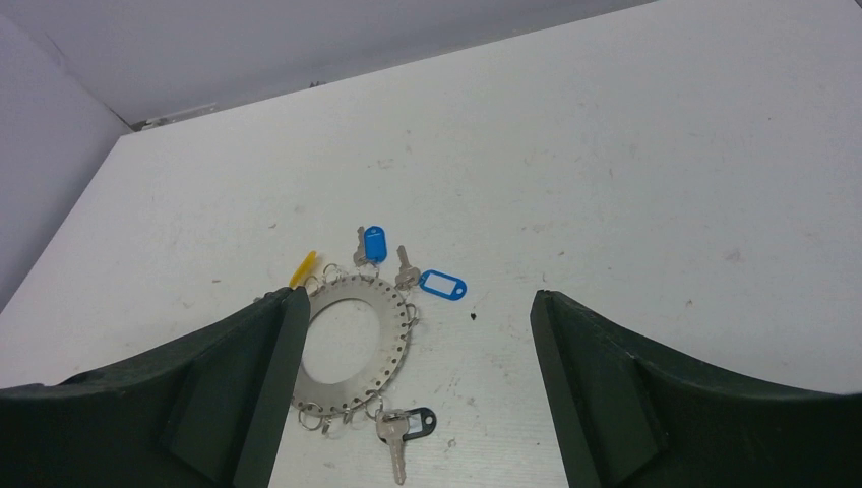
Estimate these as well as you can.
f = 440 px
Does the small silver key at (408, 271) lie left or right of the jaws? Tell me briefly. Should be left.
hmm, the silver disc at (336, 397)... left of my hand or right? Tell me briefly. Left, I think.
What lateral offset separates the blue-tagged key at (375, 236) from the gripper's fingertips? Answer in inches. Tell me briefly. Should be 2.1 in left.
